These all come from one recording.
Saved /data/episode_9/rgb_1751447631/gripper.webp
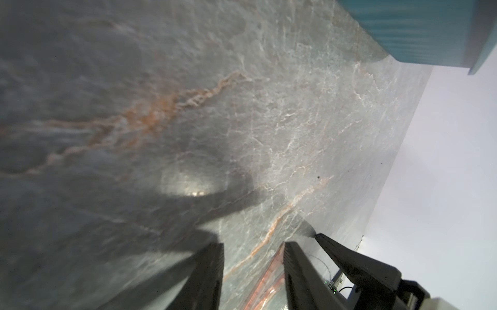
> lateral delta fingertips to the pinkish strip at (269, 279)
2 cm to the right.
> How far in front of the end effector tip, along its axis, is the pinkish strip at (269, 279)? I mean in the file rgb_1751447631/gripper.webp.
About 3 cm.
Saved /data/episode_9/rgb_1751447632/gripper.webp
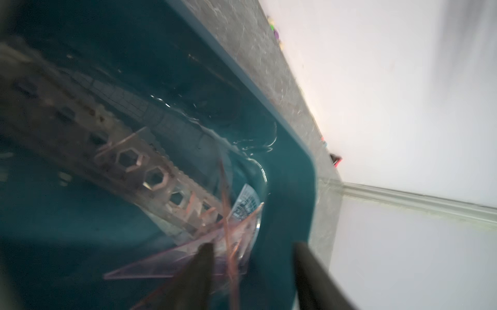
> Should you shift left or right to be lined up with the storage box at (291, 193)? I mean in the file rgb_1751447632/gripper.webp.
Right.
